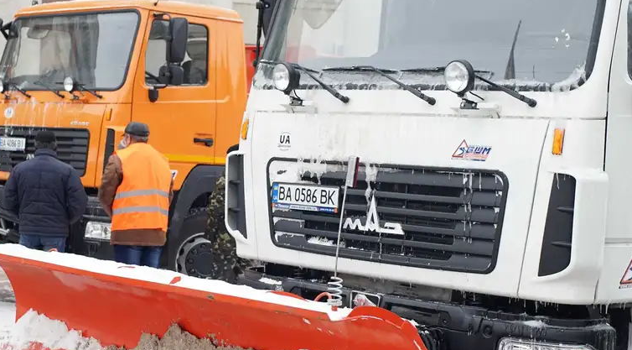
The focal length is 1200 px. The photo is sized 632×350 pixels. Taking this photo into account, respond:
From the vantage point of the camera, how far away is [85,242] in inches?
416

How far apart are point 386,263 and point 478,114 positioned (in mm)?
795

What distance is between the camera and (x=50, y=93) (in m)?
10.9

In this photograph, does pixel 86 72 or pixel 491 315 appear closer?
pixel 491 315

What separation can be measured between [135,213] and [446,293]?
4.72m

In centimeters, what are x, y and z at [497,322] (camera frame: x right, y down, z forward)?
(74, 60, 487)

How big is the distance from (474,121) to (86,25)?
21.6 ft

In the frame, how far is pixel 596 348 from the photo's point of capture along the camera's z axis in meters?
4.74

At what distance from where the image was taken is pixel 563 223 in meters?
4.80

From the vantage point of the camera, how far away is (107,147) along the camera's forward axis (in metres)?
10.5

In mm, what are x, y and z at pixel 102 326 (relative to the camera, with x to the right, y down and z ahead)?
(-976, 694, 5444)

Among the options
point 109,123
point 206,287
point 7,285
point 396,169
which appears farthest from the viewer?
point 7,285

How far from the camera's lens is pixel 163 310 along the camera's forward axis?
16.8 ft

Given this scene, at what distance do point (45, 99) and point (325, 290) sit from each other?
614cm

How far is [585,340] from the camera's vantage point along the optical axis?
15.5ft

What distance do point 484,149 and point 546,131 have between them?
0.29 meters

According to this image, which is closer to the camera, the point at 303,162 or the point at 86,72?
the point at 303,162

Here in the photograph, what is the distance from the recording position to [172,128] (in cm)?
1069

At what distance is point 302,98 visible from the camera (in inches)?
226

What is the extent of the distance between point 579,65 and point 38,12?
7.60 m

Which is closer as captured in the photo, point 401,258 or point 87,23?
point 401,258

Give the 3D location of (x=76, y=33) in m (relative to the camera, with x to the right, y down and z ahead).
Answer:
(-2.20, -1.30, 10.99)

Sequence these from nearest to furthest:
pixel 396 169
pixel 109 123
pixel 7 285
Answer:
1. pixel 396 169
2. pixel 109 123
3. pixel 7 285
